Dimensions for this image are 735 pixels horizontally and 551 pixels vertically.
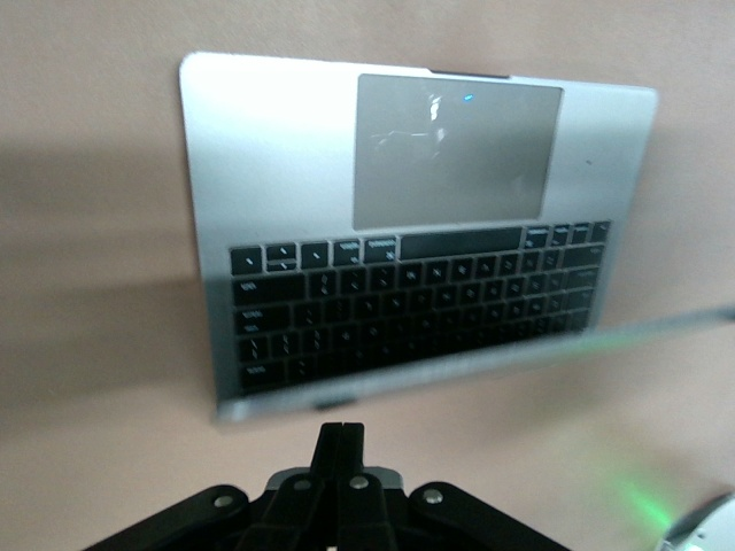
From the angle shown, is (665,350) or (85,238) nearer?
(85,238)

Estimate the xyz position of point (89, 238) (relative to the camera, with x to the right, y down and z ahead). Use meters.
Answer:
(-0.137, -0.021, 0.214)

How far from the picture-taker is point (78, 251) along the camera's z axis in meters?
0.214

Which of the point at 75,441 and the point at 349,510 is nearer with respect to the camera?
the point at 349,510

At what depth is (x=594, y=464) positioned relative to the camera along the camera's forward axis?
46.9 cm

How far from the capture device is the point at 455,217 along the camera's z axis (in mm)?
284

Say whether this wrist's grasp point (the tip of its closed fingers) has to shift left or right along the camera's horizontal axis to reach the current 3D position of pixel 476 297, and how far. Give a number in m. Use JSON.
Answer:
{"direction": "right", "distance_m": 0.085}

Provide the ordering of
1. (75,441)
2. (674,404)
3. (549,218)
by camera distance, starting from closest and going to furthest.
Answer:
1. (75,441)
2. (549,218)
3. (674,404)

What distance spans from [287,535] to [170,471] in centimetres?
22.8

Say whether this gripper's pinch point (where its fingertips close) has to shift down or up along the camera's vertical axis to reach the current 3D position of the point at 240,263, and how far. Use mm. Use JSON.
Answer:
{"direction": "up", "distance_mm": 72}

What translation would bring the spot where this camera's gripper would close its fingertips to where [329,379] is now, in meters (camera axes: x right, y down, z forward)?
(-0.018, 0.003, 0.131)

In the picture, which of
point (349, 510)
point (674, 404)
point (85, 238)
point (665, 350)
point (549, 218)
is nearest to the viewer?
point (349, 510)

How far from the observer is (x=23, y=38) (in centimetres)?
17.6

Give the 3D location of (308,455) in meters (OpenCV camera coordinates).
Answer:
(-0.045, 0.125, 0.317)

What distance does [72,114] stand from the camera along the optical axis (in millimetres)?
192

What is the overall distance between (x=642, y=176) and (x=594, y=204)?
0.156ft

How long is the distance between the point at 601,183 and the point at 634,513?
0.456 meters

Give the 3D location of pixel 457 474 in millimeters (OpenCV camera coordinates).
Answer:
(76, 171, 389)

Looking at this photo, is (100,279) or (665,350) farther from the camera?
(665,350)

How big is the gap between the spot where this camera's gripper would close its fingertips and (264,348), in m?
0.120

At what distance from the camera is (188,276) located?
0.239m

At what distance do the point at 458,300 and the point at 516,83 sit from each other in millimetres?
142

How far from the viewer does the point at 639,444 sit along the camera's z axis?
0.488 metres

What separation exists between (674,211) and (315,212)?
0.302 m

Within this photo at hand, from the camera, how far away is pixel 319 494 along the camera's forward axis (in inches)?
4.48

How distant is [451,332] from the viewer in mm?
320

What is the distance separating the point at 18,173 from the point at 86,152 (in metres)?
0.028
